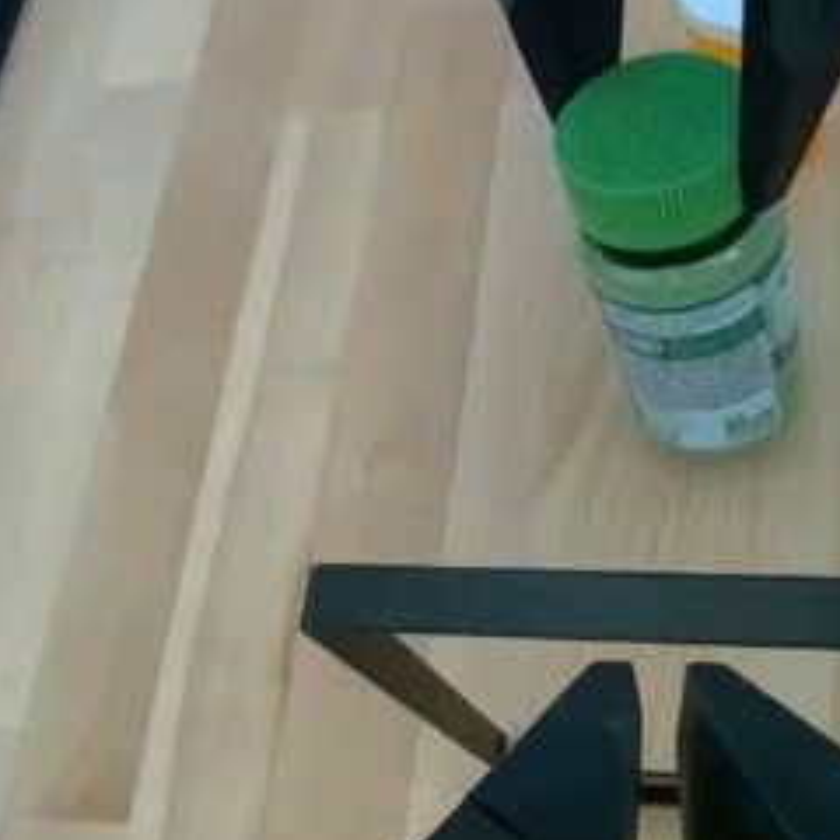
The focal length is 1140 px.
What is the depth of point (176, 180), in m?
0.47
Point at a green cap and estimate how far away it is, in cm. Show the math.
Pixel: (652, 120)
Edge pixels: (644, 58), (650, 250)
Size in the image = sqrt((650 - 644)^2 + (250 - 58)^2) = 192 px
Physical size ≈ 4.2 cm
Distance from the camera = focal length * physical size / size in the image = 1140 * 4.2 / 192 = 24.9 cm
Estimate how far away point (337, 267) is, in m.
0.44
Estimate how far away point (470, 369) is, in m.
0.41
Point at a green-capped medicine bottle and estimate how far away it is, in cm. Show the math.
Pixel: (691, 278)
Edge pixels: (593, 283), (780, 225)
Size in the image = sqrt((780 - 593)^2 + (283 - 225)^2) = 196 px
Physical size ≈ 4.3 cm
Distance from the camera = focal length * physical size / size in the image = 1140 * 4.3 / 196 = 25.0 cm
